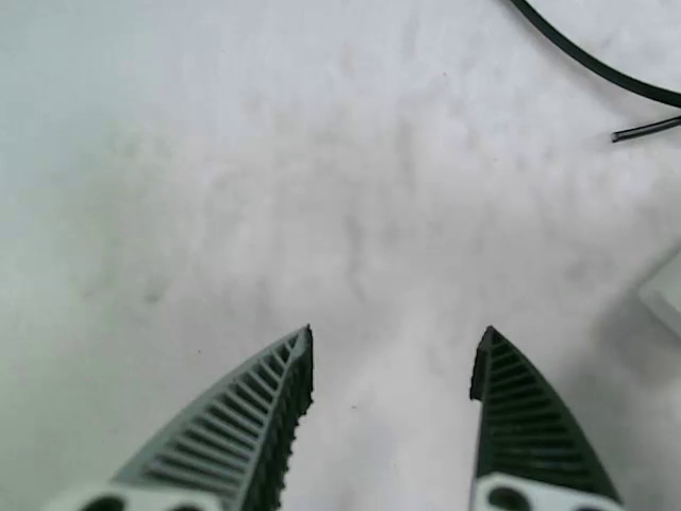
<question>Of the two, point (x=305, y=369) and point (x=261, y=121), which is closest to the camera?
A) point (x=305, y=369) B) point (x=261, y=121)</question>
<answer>A)</answer>
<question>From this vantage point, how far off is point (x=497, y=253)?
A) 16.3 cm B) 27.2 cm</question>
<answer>A)</answer>
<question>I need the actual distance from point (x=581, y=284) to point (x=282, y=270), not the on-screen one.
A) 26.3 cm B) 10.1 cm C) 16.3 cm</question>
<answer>B)</answer>
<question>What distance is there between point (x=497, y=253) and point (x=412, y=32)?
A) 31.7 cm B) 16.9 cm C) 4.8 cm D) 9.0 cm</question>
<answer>D)</answer>
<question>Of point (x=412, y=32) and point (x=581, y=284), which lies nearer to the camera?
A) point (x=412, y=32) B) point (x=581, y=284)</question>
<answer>B)</answer>
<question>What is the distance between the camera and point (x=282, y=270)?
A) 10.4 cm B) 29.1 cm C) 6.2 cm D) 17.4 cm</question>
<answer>D)</answer>
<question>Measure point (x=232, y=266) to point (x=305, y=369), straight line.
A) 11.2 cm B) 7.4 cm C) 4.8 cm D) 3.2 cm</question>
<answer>B)</answer>
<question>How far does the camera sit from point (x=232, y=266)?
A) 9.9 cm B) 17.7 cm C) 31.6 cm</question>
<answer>B)</answer>
